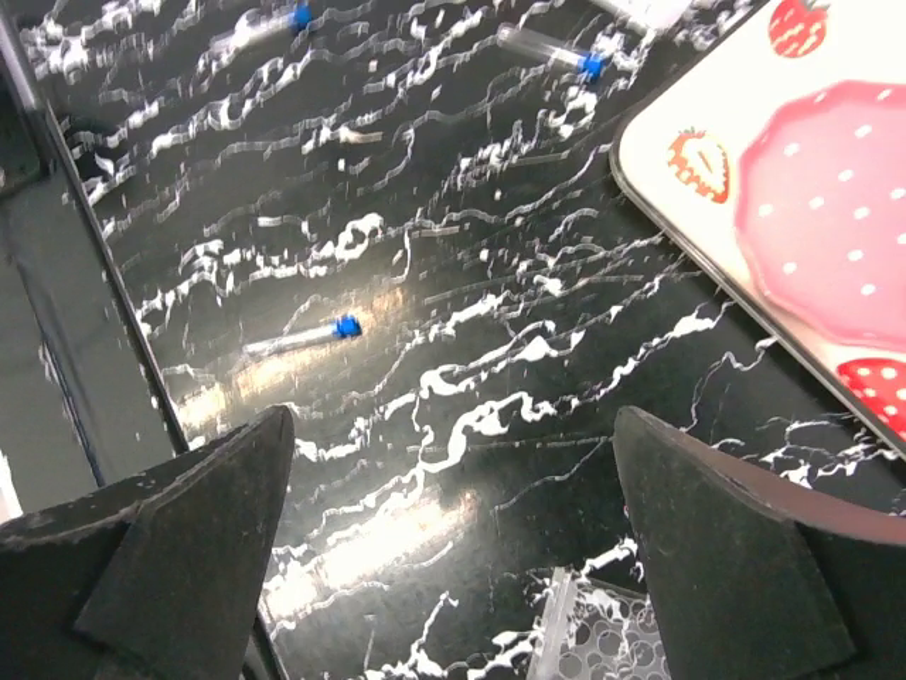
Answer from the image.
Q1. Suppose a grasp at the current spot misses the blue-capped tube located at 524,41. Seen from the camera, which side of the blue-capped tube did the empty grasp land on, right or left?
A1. left

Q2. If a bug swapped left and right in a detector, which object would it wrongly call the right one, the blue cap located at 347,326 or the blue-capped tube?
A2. the blue cap

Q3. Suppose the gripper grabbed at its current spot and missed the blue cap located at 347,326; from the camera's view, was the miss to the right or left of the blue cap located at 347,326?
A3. right

